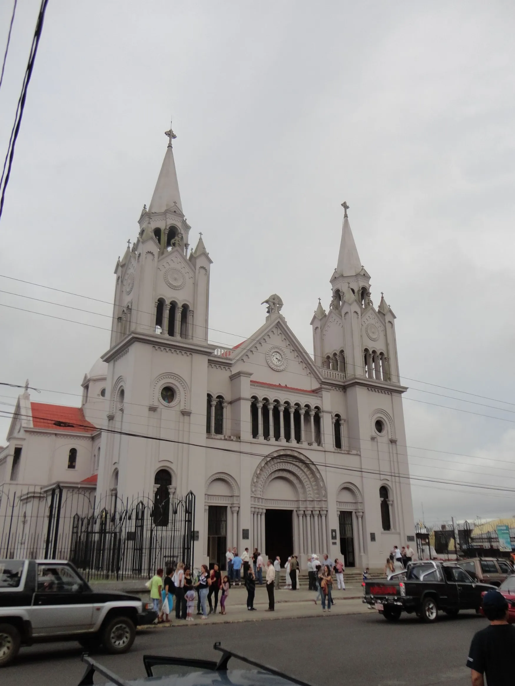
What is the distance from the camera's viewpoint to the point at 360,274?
44.2m

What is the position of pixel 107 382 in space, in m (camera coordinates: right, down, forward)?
(-9.37, 2.44, 35.09)

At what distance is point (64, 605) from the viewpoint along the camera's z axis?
10.8 meters

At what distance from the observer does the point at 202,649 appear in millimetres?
11602

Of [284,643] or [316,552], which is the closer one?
[284,643]

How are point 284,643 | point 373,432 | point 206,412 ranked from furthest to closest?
point 373,432 > point 206,412 > point 284,643

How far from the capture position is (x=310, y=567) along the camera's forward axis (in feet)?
85.1

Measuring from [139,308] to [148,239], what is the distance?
4533mm

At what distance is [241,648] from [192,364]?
70.9ft

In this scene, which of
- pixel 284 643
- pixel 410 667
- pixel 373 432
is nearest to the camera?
pixel 410 667

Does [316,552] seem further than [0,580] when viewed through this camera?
Yes

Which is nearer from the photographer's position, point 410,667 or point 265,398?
point 410,667

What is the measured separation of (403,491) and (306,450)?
8.27m

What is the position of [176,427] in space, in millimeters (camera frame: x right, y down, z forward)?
(-4431, 4606, 30688)

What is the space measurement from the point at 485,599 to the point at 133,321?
29.2 metres

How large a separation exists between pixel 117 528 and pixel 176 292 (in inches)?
547

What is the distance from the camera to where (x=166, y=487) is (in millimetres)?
29547

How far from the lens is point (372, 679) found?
29.6ft

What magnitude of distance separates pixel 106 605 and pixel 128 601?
0.51 metres

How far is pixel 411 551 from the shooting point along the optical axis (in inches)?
1271

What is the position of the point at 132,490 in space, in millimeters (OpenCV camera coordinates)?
(-6272, 7424, 28359)

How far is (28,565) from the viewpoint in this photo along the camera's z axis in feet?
35.8

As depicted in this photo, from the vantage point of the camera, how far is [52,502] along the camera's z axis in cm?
1988
